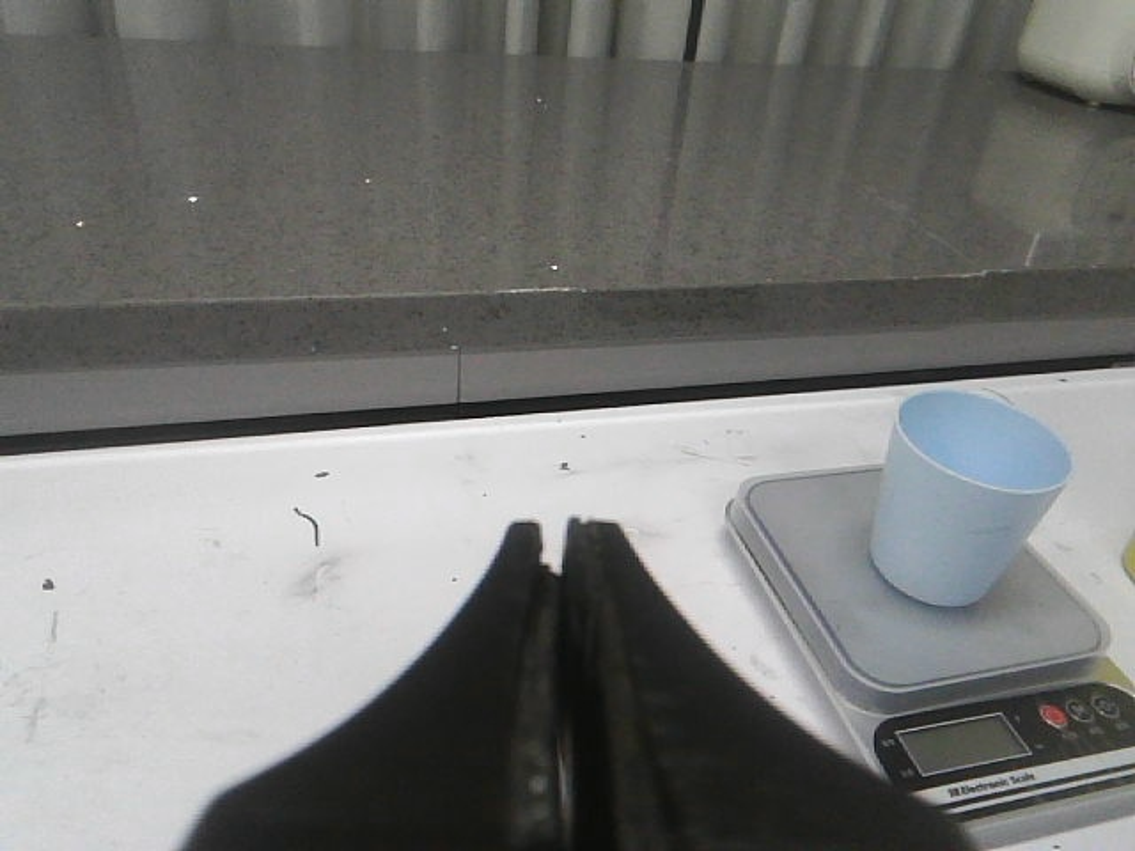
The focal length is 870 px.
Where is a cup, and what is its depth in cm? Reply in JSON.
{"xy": [970, 497], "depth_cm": 36.8}
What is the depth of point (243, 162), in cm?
68.0
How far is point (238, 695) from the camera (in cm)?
38.8
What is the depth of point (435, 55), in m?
1.034
